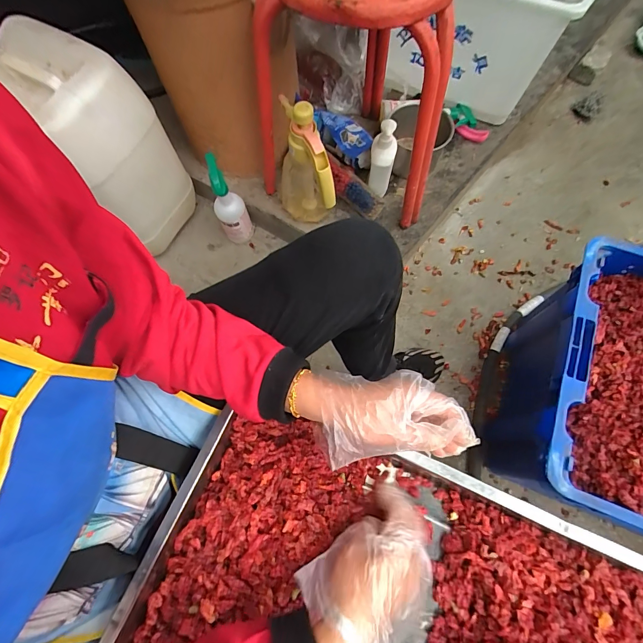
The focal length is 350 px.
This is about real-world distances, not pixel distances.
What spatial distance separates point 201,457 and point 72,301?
0.235 metres

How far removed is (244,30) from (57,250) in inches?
22.44

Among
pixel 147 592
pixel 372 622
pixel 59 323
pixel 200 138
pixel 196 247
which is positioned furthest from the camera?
pixel 196 247

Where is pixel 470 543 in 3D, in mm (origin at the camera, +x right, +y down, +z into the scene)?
(160, 239, 374)

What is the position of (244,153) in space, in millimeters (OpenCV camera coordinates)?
(-173, -380, 786)

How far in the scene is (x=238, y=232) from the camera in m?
0.879

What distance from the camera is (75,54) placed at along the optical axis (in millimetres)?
565

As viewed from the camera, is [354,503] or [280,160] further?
[280,160]

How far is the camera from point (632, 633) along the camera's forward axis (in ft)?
1.091

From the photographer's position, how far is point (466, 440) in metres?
0.338

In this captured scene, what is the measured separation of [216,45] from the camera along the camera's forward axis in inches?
22.86

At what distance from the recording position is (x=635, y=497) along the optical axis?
48.6cm

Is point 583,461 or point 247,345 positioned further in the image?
point 583,461

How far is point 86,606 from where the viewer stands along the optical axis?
34.1 centimetres

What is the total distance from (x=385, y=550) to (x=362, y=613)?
48 millimetres

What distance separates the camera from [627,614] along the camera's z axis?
0.342 m

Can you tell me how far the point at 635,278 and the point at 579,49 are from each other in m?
1.040

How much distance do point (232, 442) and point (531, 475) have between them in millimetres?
463

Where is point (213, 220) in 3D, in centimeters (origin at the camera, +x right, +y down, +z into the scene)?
(-29.2, -27.5, 94.4)

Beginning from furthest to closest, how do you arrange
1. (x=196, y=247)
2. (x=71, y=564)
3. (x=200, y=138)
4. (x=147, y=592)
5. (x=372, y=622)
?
1. (x=196, y=247)
2. (x=200, y=138)
3. (x=147, y=592)
4. (x=71, y=564)
5. (x=372, y=622)

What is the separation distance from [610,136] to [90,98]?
1.304 meters

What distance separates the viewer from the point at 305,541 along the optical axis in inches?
14.36

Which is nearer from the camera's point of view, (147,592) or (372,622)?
(372,622)
